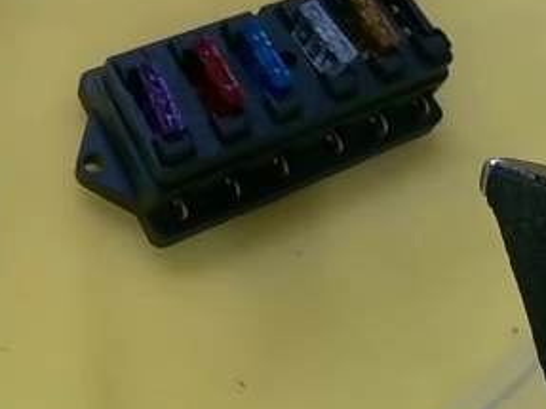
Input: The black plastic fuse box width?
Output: about 46 mm
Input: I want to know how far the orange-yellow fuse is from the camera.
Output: about 190 mm
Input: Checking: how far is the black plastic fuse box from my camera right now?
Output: about 174 mm
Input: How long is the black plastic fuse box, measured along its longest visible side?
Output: about 101 mm
